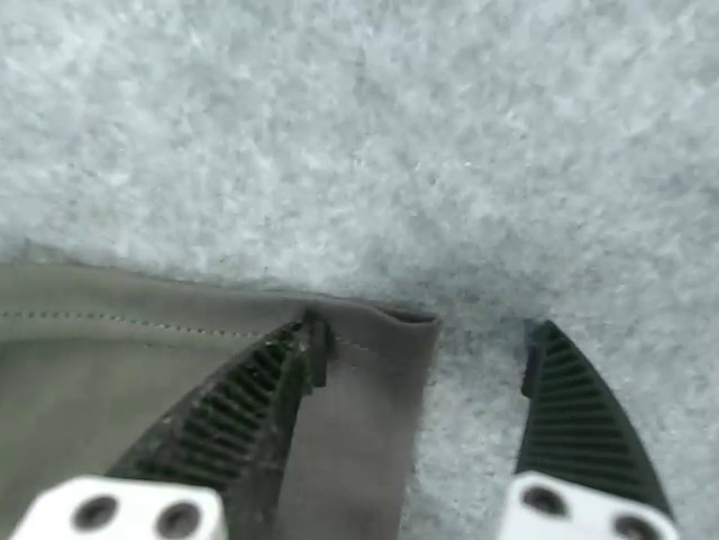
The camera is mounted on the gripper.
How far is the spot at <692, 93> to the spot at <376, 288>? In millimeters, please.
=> ~70 mm
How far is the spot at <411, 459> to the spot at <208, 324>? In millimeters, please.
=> ~66 mm
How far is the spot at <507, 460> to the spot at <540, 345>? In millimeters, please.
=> ~41 mm
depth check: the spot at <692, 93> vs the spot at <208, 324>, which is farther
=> The spot at <208, 324>, I'd say.
